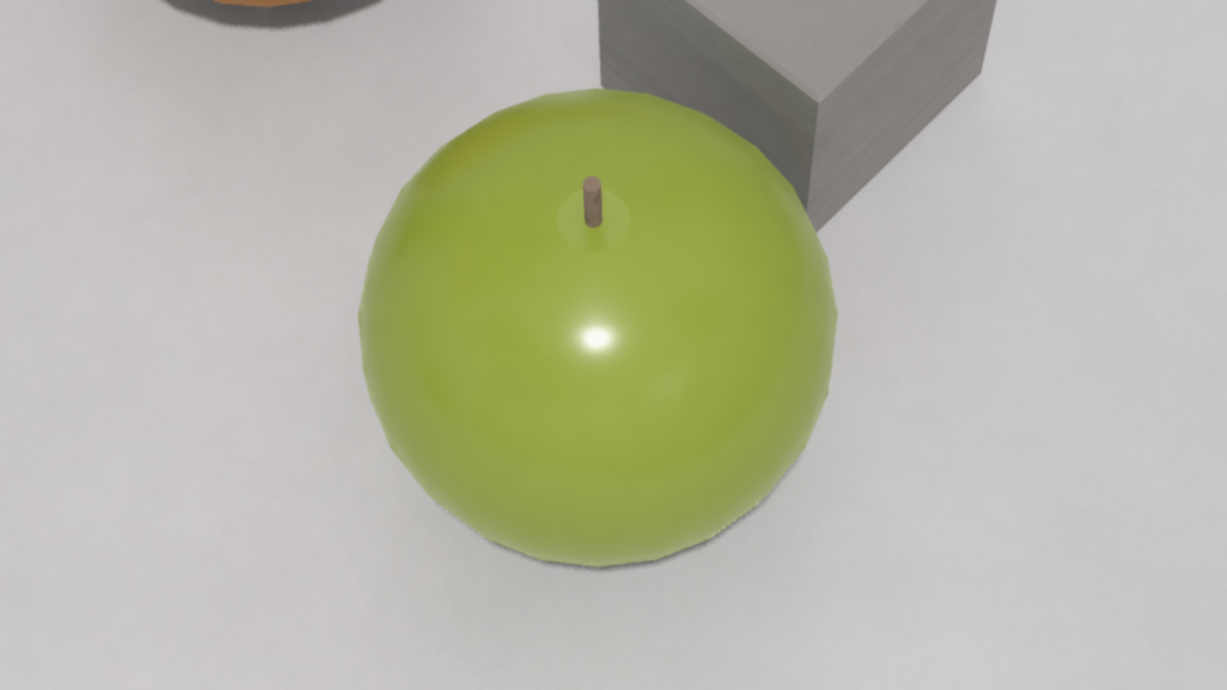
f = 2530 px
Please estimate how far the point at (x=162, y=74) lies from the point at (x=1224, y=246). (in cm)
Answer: roughly 18.6cm
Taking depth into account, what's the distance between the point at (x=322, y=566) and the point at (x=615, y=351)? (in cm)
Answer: roughly 7.9cm
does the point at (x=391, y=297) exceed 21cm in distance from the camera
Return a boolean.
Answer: true
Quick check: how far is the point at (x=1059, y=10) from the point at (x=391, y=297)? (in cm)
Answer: roughly 14.9cm
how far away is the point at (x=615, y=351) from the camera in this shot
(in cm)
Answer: roughly 35.0cm
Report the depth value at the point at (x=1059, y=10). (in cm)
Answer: roughly 44.9cm
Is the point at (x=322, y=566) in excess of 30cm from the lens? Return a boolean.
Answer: true
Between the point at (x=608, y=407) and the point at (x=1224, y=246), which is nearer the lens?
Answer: the point at (x=608, y=407)
